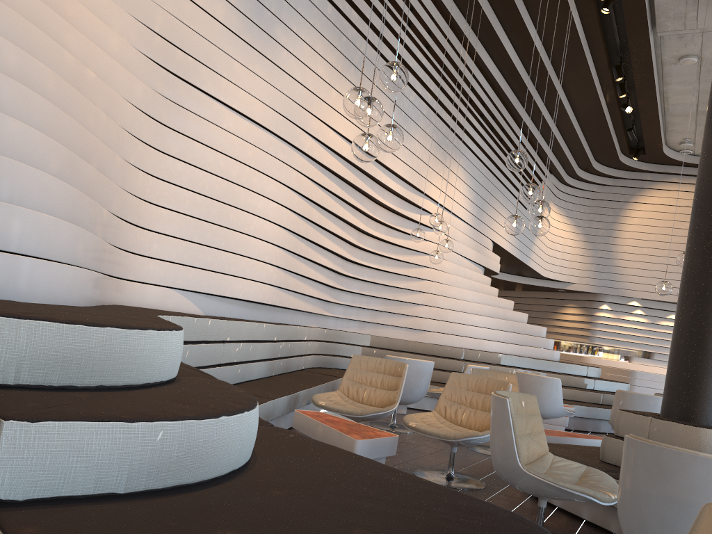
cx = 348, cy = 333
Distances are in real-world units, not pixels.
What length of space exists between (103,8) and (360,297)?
5272mm

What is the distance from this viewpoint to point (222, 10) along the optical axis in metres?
4.50

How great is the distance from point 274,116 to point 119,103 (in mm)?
1747

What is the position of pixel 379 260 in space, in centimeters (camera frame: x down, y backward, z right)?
(-98, -821, 41)

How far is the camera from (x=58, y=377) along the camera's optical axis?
4.98 ft

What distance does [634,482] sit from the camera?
2.16 m

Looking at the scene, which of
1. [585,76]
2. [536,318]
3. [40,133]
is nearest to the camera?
[40,133]

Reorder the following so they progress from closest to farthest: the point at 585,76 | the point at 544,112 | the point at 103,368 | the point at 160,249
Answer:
the point at 103,368 → the point at 160,249 → the point at 585,76 → the point at 544,112

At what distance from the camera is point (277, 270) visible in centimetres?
571

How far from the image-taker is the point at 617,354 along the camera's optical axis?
16439mm

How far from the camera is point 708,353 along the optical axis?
12.3ft

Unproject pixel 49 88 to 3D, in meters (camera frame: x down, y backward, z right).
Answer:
(-1.14, -2.87, -1.40)

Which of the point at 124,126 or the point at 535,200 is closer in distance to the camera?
the point at 124,126

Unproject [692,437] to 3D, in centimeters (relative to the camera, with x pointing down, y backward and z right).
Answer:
(61, -359, 201)

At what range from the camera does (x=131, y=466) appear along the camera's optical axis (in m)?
1.34

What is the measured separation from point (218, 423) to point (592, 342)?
16045mm

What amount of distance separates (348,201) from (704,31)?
20.9 feet

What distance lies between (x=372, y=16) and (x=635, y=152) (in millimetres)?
10038

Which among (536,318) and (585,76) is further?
(536,318)

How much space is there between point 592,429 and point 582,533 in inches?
215

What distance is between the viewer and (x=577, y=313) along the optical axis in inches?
643

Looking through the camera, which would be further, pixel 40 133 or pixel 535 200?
pixel 535 200

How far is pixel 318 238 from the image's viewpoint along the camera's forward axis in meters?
6.48
